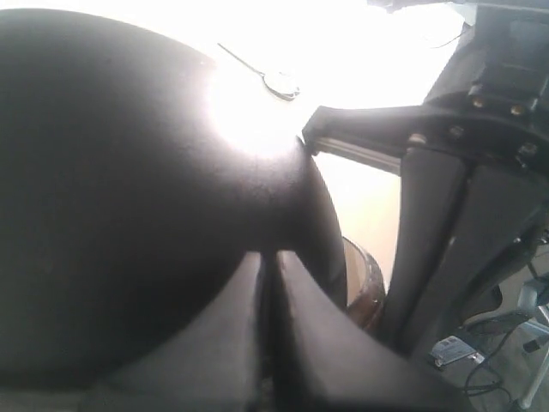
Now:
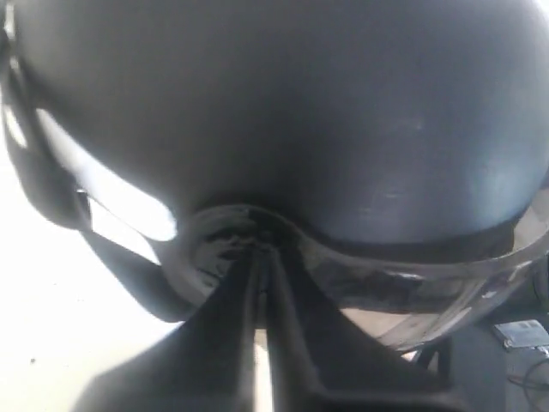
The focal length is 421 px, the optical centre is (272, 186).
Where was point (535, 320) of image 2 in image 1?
[453, 336]
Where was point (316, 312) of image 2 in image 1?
on the gripper
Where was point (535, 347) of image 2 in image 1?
[463, 357]
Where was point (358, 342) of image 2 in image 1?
on the gripper
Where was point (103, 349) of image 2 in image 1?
out of view
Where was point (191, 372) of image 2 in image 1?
on the gripper
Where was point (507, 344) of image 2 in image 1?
[438, 364]
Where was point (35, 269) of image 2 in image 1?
out of view
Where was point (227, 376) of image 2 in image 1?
on the gripper
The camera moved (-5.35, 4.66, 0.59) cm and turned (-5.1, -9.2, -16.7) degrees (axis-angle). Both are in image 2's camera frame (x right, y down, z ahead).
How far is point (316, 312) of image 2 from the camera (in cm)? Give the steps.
Match in image 1: it moves with the camera, so can't triangulate
Estimated depth ≈ 8.3 cm
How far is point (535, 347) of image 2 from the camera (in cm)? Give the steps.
Match in image 1: (463, 357)
Lens distortion: small
Corrected for the turn = (463, 357) rotated by (5.1, 9.2, 16.7) degrees = (485, 386)
Shift in x = 485 - 535 = -50 px
Pixels from centre = 485 - 272 = 213 px
Depth = (focal length × move right - pixels from centre × move ahead) / shift = (421 × (-5.35) - 213 × 0.59) / (-50) = (-2252.35 - 125.67) / (-50) = -2378.02 / (-50) = 47.6 cm
